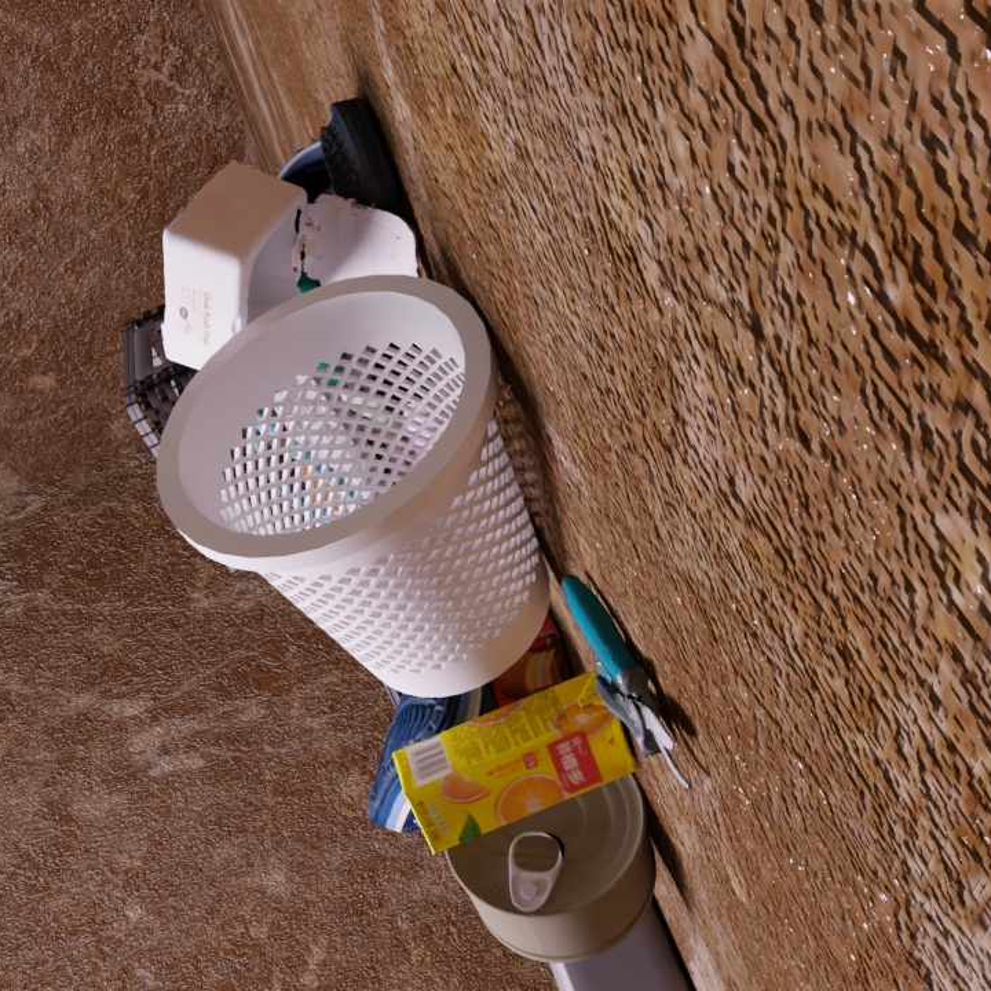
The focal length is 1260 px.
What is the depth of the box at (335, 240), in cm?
78.8
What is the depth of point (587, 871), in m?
0.775
